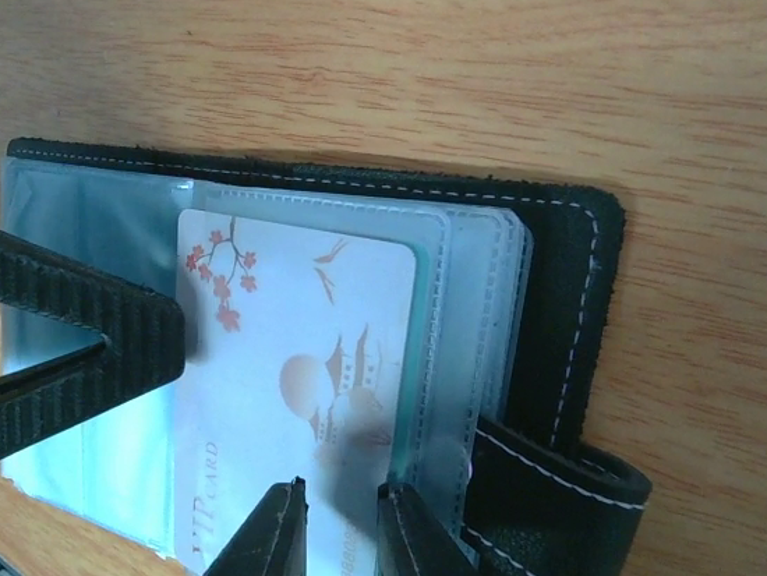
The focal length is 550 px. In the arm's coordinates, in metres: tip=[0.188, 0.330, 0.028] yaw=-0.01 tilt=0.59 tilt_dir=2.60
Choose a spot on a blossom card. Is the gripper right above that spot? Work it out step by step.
Blossom card: at (290, 384)
Going straight down, the gripper lands at: (355, 500)
Offset right in the image: about -0.014 m
Offset up in the image: about 0.020 m
Image right, in the arm's axes = (cos(yaw), sin(yaw)) = (cos(-0.01), sin(-0.01)) = (1.000, -0.010)
Image up, in the arm's axes = (-sin(yaw), cos(yaw)) = (0.010, 1.000)
Move = offset right * image right + offset up * image up = -0.014 * (1.000, -0.010) + 0.020 * (0.010, 1.000) = (-0.014, 0.020) m
Goal = tip + move = (0.188, 0.330) + (-0.014, 0.020) = (0.174, 0.350) m
Distance to move = sqrt((-0.014)^2 + 0.020^2) = 0.024 m
Lined up (within 0.02 m)? 0.024 >= 0.02, so no
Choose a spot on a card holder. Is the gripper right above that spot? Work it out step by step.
Card holder: at (532, 565)
Going straight down, the gripper lands at: (355, 500)
Offset right in the image: about 0.031 m
Offset up in the image: about -0.001 m
Image right, in the arm's axes = (cos(yaw), sin(yaw)) = (cos(-0.01), sin(-0.01)) = (1.000, -0.010)
Image up, in the arm's axes = (-sin(yaw), cos(yaw)) = (0.010, 1.000)
Move = offset right * image right + offset up * image up = 0.031 * (1.000, -0.010) + (-0.001) * (0.010, 1.000) = (0.031, -0.001) m
Goal = tip + move = (0.188, 0.330) + (0.031, -0.001) = (0.219, 0.329) m
Distance to move = sqrt(0.031^2 + (-0.001)^2) = 0.031 m
Lined up (within 0.02 m)? 0.031 >= 0.02, so no
